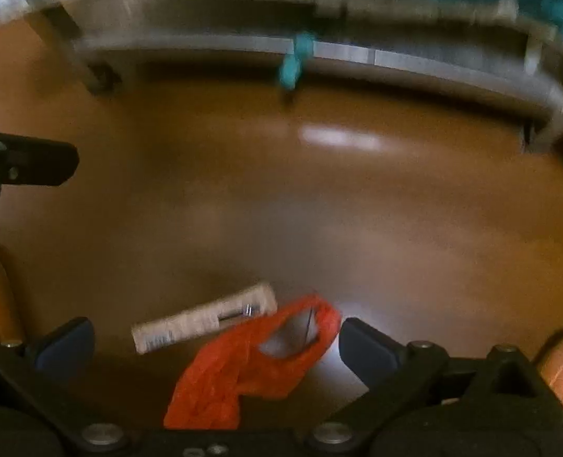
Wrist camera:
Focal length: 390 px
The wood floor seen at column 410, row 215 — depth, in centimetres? 39.9 cm
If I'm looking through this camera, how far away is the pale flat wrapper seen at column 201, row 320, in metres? 0.385 m
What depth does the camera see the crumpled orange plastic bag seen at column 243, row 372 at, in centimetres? 34.8 cm
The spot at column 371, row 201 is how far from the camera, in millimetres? 406 mm
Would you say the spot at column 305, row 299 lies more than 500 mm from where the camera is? no
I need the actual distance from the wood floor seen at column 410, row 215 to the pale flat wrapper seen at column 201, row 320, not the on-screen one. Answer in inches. 9.6 in
